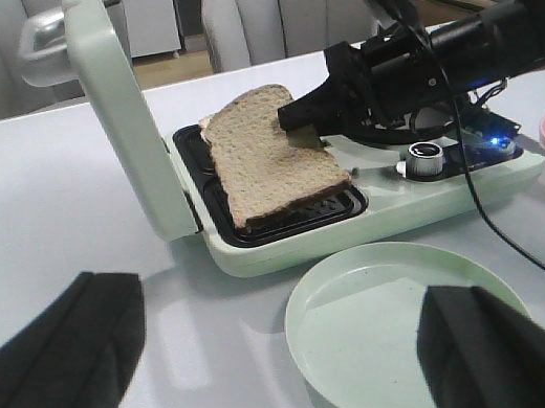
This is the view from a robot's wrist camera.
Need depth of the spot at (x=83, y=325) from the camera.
85 millimetres.
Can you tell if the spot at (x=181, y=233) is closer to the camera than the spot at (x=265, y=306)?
Yes.
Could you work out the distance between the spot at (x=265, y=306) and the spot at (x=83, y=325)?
362 millimetres.
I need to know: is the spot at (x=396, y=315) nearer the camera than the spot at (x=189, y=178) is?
Yes.
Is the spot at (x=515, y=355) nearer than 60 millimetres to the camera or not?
No.
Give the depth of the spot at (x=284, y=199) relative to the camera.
432 millimetres.
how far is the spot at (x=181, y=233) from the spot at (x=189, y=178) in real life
139 millimetres.
